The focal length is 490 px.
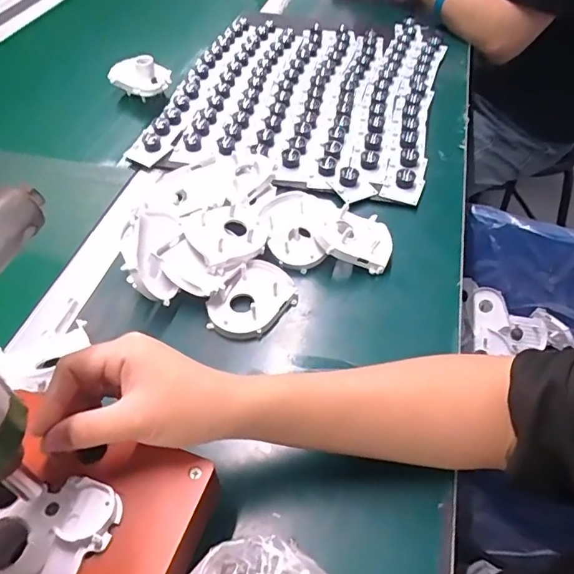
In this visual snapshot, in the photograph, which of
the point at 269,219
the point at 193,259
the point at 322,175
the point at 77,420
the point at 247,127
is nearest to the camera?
the point at 77,420

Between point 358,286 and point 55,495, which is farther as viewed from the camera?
point 358,286

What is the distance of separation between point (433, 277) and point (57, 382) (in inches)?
14.29

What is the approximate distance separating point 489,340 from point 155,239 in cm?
61.4

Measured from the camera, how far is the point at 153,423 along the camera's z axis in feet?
0.907

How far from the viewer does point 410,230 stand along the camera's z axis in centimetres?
53.9

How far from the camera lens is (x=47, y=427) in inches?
10.86

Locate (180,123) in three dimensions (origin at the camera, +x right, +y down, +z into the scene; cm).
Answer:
(-13.9, -21.4, 64.3)

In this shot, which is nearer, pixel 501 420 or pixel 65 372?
pixel 65 372

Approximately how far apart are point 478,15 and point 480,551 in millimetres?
740

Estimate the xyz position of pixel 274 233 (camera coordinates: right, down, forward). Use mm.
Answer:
(-12, -54, 501)

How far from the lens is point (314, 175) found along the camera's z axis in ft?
1.908

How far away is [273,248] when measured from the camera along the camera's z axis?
19.54 inches

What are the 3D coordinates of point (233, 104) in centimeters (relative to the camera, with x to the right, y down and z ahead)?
(-7.2, -24.6, 66.2)

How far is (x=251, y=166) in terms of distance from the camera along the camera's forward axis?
55.1 cm

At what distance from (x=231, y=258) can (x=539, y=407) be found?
281 mm

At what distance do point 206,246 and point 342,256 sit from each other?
131 mm

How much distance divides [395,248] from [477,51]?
1.687ft

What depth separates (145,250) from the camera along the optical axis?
1.459 feet

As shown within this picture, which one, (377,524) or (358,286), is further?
(358,286)

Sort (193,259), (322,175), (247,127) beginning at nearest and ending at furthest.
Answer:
(193,259)
(322,175)
(247,127)

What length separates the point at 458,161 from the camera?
627 millimetres

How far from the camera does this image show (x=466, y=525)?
1.944 feet
